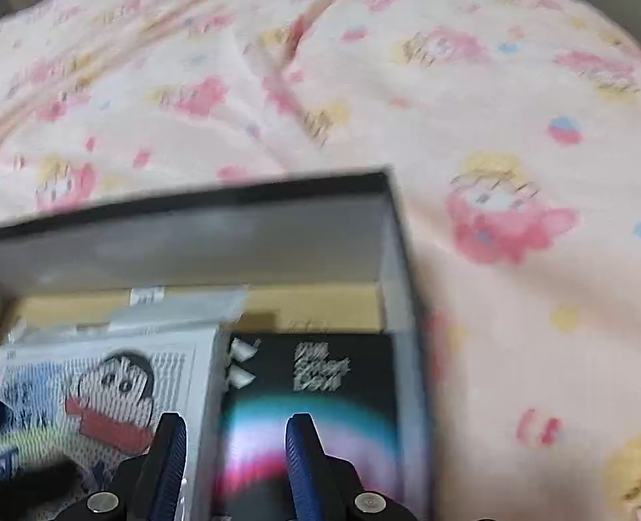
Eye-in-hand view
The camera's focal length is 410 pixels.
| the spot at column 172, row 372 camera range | 18cm |
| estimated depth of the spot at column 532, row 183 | 24cm |
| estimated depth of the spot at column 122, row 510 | 6cm |
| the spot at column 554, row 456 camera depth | 16cm |
